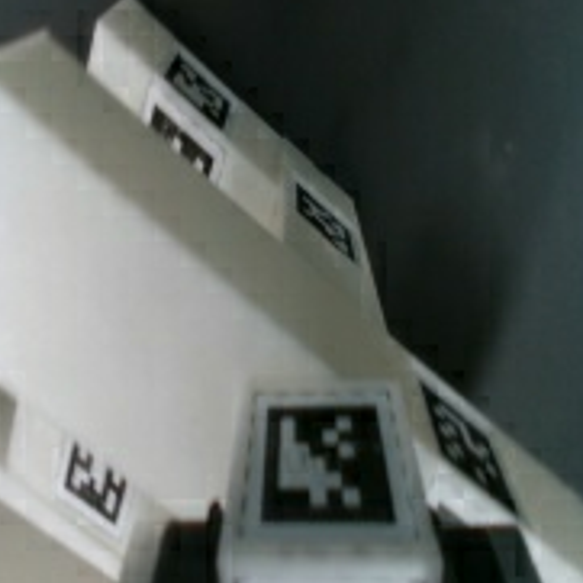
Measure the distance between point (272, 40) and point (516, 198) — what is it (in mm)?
98

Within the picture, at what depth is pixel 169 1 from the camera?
17.7 cm

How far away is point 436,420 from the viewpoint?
0.115 meters

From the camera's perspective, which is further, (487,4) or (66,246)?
(487,4)

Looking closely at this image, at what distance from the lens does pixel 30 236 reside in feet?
0.307

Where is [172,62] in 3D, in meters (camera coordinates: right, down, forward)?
(-0.039, -0.042, 0.167)

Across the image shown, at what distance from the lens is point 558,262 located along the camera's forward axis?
199 millimetres

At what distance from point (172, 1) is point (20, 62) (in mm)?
86

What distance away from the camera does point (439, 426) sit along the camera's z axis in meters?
0.113

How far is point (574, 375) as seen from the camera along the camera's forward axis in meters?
0.209

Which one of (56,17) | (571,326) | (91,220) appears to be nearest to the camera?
(91,220)

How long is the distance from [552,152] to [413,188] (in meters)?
0.051

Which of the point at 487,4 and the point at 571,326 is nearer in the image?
the point at 487,4

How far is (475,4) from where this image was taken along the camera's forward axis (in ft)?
0.587

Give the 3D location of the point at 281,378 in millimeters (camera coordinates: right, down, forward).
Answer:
(-2, 10, 102)

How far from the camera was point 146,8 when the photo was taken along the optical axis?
0.581 feet

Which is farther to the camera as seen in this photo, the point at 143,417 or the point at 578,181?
the point at 578,181

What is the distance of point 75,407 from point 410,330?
137mm

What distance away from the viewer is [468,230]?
0.196 metres

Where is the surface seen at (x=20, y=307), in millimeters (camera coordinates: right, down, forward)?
(-51, 2, 96)

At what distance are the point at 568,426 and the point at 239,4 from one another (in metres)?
0.164

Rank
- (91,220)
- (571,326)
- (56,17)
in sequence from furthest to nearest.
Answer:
1. (571,326)
2. (56,17)
3. (91,220)

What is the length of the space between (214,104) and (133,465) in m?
0.086
